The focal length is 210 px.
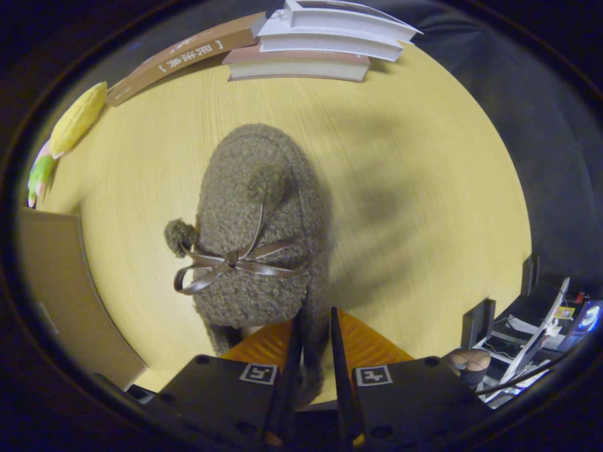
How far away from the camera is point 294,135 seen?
17.6cm

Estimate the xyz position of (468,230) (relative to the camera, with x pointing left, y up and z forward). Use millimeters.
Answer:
(-183, -4, 173)

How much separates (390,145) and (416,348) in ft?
0.833

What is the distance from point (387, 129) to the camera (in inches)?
7.12

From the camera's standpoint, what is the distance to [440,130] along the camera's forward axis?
7.27 inches

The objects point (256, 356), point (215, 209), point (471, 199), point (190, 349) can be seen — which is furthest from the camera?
point (471, 199)

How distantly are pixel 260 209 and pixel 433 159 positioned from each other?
0.193m

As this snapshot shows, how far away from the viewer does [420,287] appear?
166 millimetres

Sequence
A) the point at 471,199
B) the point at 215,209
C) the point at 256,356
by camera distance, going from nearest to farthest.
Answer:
1. the point at 256,356
2. the point at 215,209
3. the point at 471,199

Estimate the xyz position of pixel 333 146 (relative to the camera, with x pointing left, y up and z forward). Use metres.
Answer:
(-0.027, 0.085, 0.176)

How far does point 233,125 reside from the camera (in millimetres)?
176

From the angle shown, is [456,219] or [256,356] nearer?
[256,356]

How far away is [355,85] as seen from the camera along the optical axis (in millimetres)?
187

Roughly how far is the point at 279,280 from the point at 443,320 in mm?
198

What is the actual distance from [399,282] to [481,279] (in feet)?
0.415

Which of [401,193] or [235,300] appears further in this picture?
[401,193]

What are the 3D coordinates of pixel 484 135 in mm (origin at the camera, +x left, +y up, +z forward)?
(-274, 171, 190)

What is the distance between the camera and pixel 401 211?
0.564ft

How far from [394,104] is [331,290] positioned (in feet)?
0.804

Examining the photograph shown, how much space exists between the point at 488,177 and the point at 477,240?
0.105 m

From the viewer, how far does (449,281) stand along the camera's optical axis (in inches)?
6.59

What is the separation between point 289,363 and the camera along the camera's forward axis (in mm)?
71

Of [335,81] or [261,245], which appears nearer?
[261,245]
